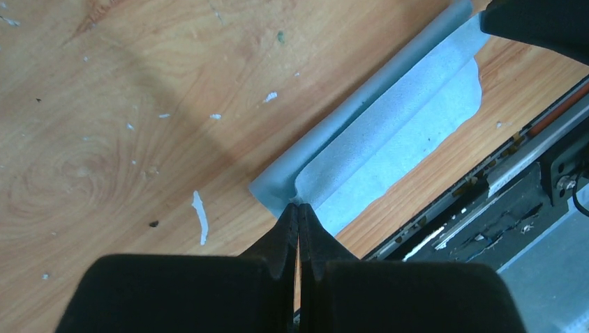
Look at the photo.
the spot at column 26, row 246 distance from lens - 13.2 centimeters
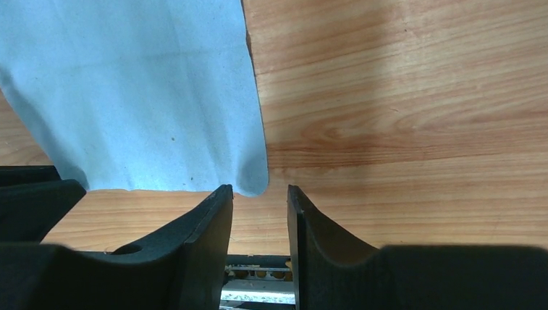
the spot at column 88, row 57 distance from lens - 14.3 centimeters
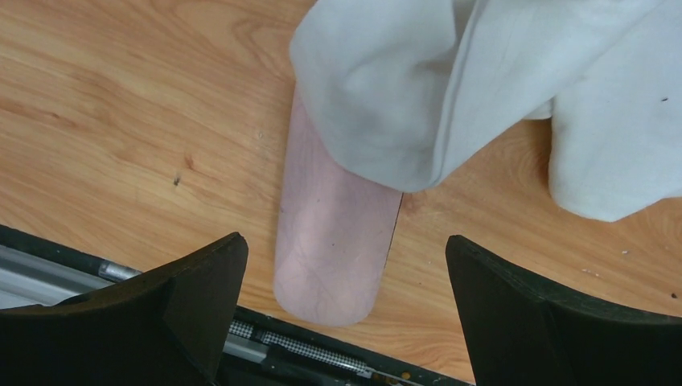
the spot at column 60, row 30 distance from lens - 18.0 centimeters
